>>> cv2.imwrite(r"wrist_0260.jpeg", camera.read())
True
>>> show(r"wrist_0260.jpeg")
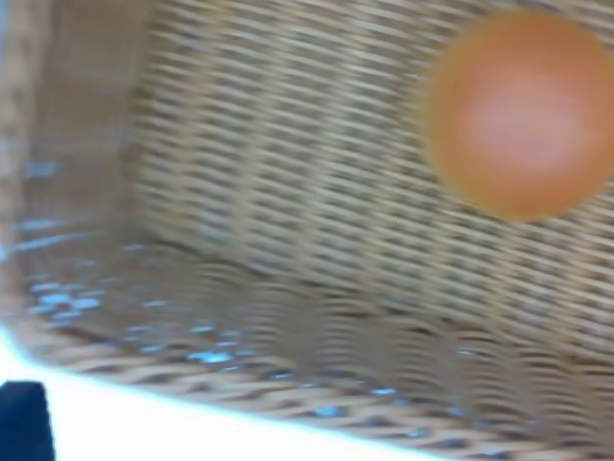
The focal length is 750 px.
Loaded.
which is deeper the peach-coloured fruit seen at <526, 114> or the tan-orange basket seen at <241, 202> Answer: tan-orange basket
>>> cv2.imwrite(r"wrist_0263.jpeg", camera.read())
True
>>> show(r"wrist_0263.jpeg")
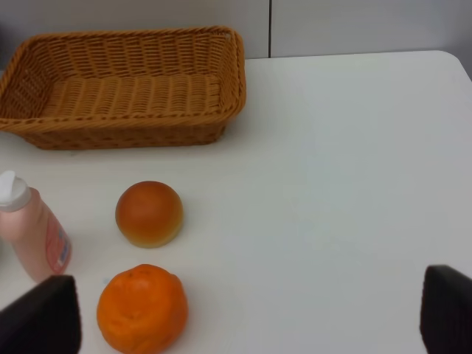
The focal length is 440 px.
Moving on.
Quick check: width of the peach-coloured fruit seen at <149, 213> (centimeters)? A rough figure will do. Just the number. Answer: 7
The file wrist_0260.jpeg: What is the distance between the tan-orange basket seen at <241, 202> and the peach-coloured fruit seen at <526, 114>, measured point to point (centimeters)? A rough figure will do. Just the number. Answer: 10
